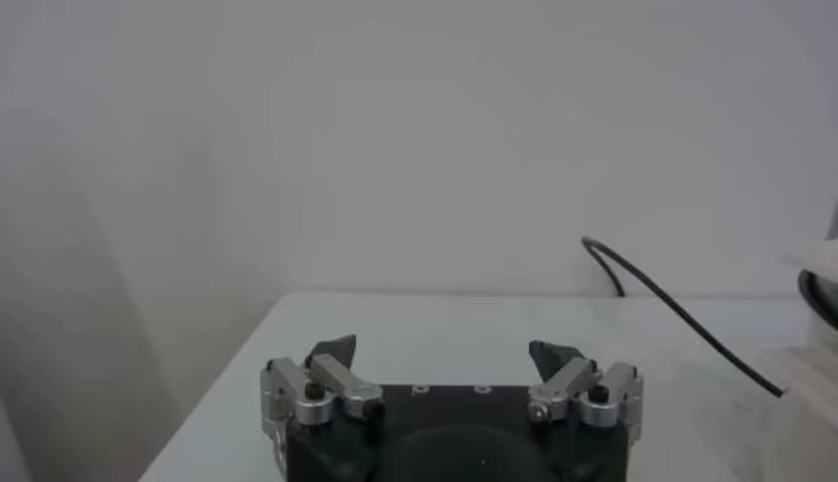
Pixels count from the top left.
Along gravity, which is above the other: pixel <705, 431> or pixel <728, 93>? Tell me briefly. Of pixel <705, 431> and pixel <728, 93>, pixel <728, 93> is higher.
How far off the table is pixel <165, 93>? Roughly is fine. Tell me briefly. Pixel <165, 93> is 254 mm above the table.
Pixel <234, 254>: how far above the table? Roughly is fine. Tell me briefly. Measured up from the table, pixel <234, 254> is at 57 mm.
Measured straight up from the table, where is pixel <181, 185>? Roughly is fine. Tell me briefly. Measured up from the table, pixel <181, 185> is at 147 mm.
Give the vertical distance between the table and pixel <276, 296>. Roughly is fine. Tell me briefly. Pixel <276, 296> is 0 mm above the table.
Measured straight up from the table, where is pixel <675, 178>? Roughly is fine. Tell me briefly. Relative to the table, the height of pixel <675, 178> is 164 mm.
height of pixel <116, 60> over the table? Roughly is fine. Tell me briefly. Relative to the table, the height of pixel <116, 60> is 288 mm.
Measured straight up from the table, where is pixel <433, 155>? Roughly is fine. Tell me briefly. Measured up from the table, pixel <433, 155> is at 186 mm.
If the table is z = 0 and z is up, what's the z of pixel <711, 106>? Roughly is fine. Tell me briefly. Relative to the table, the height of pixel <711, 106> is 248 mm.
